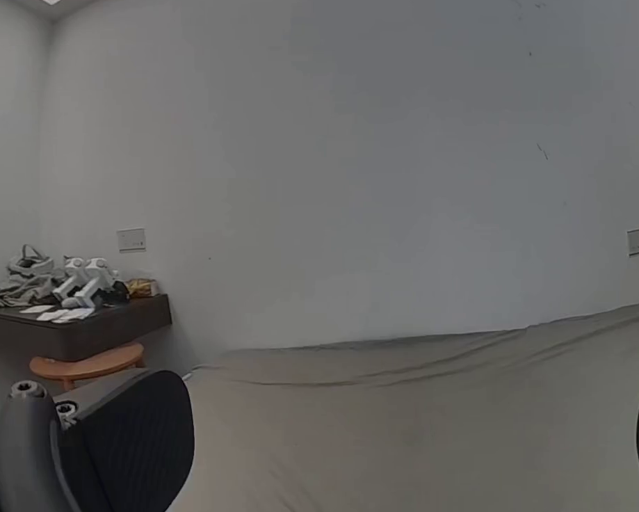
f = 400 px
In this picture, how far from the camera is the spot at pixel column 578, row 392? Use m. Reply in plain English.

The range from the camera to the spot at pixel column 578, row 392 is 0.78 meters.

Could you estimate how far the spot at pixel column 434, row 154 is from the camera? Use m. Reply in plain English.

Relative to the camera, the spot at pixel column 434, row 154 sits at a depth of 1.36 meters.

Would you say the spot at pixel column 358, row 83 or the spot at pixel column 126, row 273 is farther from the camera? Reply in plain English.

Of the spot at pixel column 358, row 83 and the spot at pixel column 126, row 273, the one with the larger depth is the spot at pixel column 126, row 273.

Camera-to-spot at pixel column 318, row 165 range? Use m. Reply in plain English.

The spot at pixel column 318, row 165 lies at roughly 1.49 meters from the camera.

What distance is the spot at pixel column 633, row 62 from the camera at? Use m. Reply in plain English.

From the look of it, the spot at pixel column 633, row 62 is 1.07 meters from the camera.

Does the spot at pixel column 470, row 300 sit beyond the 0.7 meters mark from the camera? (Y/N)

Y

